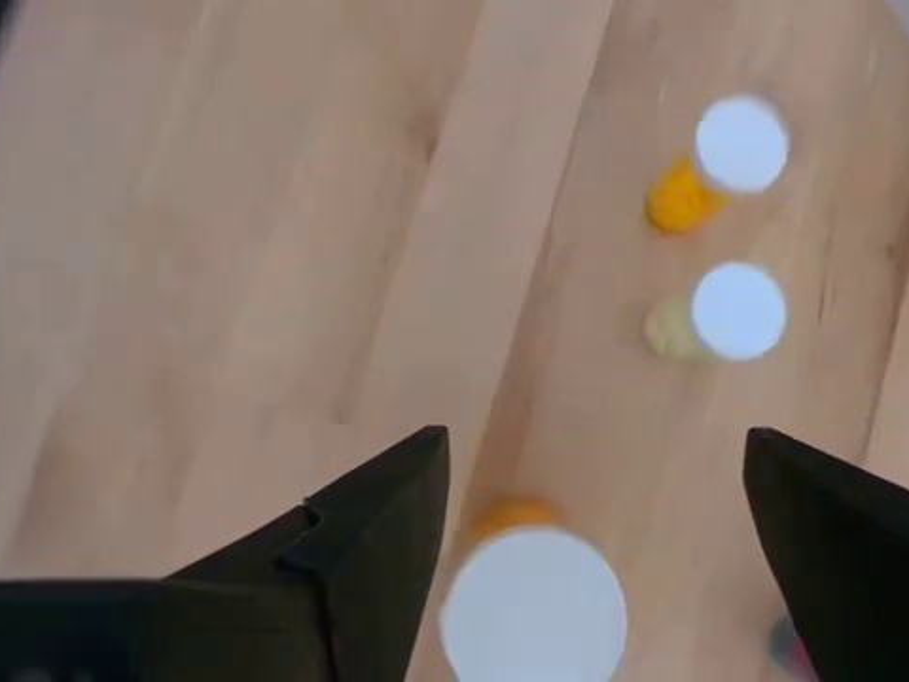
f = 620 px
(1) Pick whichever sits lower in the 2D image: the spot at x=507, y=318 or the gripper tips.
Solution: the gripper tips
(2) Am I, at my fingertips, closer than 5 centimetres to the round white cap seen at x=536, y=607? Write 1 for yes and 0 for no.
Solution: 0
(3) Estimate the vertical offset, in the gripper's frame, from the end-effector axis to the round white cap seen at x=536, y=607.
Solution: 5.8 centimetres down
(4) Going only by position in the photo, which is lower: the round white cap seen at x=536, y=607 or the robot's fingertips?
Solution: the round white cap seen at x=536, y=607
